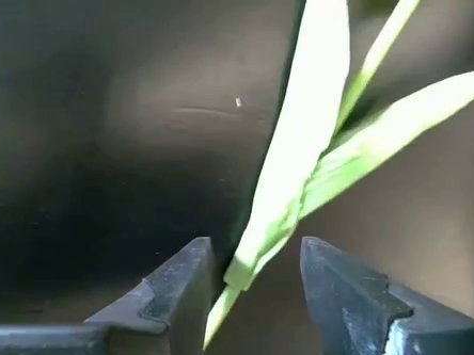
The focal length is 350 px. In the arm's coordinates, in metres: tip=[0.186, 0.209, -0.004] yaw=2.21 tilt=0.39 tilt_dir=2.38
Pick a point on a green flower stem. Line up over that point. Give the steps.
Green flower stem: at (291, 187)
Spot straight below the gripper: (258, 248)
Gap right in the image: about 0.011 m
Gap up in the image: about 0.019 m
Image right, in the arm's axes = (cos(yaw), sin(yaw)) = (cos(2.21), sin(2.21)) = (-0.597, 0.803)
Image up, in the arm's axes = (-sin(yaw), cos(yaw)) = (-0.803, -0.597)
Move = gap right * image right + gap up * image up = 0.011 * (-0.597, 0.803) + 0.019 * (-0.803, -0.597) = (-0.022, -0.003) m
Goal = tip + move = (0.186, 0.209) + (-0.022, -0.003) = (0.164, 0.206) m
Length of the move = sqrt((-0.022)^2 + (-0.003)^2) = 0.022 m
Lined up before moving (within 0.02 m)? 0.022 >= 0.02, so no
